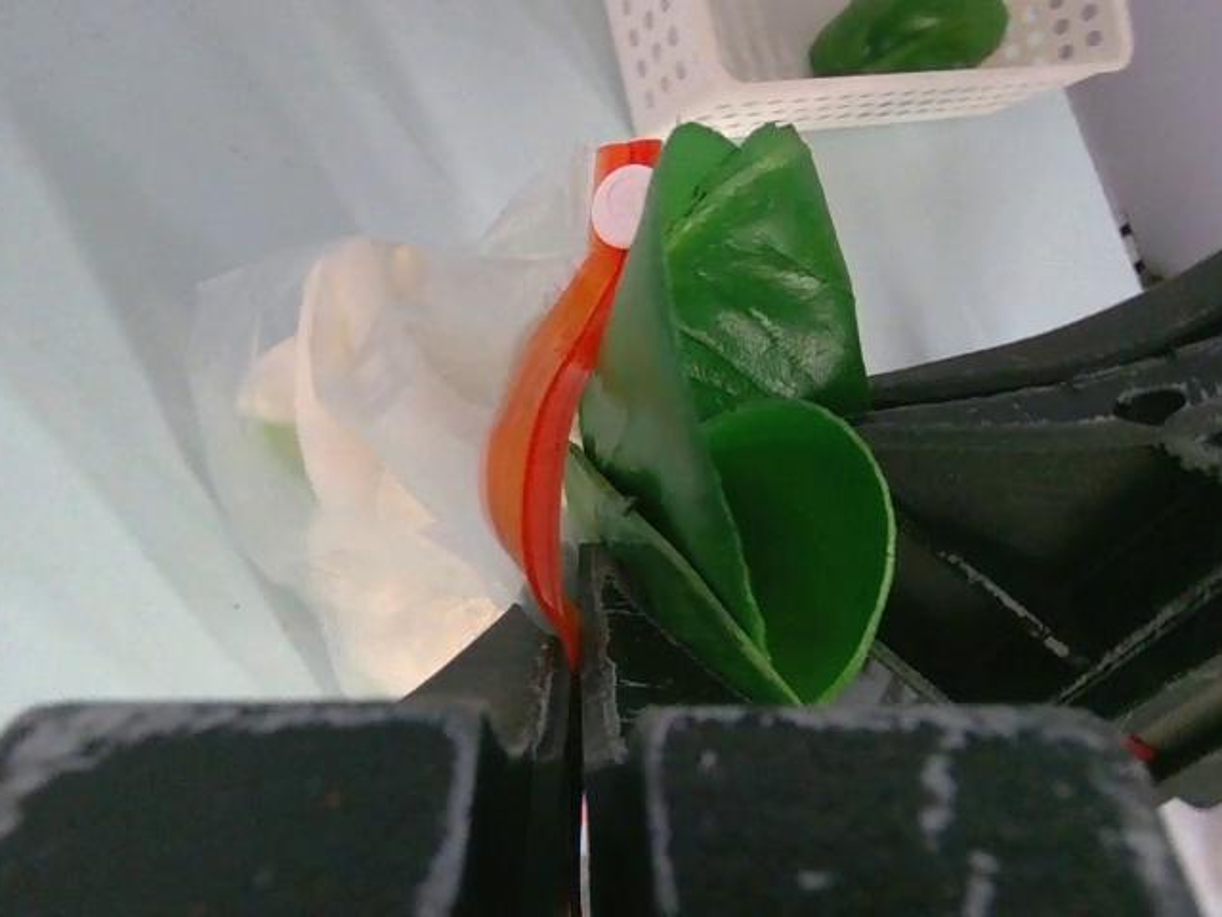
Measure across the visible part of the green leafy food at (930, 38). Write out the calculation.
Actual size: about 9.3 cm
Edges: (816, 38), (1001, 38)
Apparent size = 1001 - 816 = 185 px
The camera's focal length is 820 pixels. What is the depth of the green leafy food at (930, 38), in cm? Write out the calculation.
Depth = focal length * actual size / apparent size = 820 * 9.3 / 185 = 41.2 cm
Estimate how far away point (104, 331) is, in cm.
30.4
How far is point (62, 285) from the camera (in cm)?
29.9
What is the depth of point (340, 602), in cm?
32.7
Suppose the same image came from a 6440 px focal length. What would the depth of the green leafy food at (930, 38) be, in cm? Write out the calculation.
Depth = focal length * actual size / apparent size = 6440 * 9.3 / 185 = 323.7 cm
